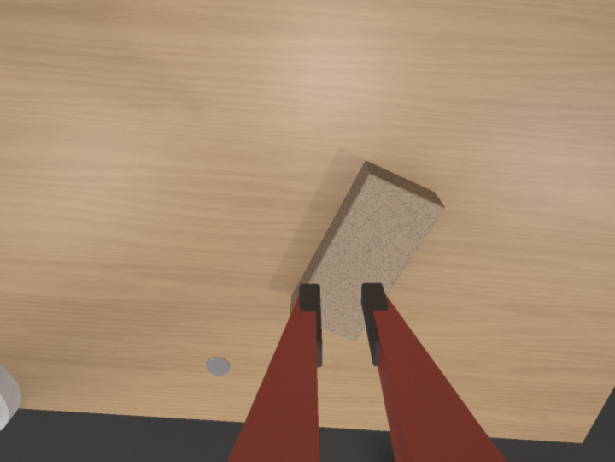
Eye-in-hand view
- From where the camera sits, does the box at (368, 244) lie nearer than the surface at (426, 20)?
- No.
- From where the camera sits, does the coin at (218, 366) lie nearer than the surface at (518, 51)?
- No.
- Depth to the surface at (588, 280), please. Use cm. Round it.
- The distance from the camera to the surface at (588, 280) is 30 cm.
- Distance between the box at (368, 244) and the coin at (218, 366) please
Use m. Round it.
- A string stretched from the box at (368, 244) to the coin at (218, 366) would measure 0.17 m.
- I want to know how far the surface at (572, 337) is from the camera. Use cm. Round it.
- In camera coordinates, the surface at (572, 337) has a depth of 32 cm.
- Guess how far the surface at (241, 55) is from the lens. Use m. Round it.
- Seen from the camera, the surface at (241, 55) lies at a depth of 0.24 m.
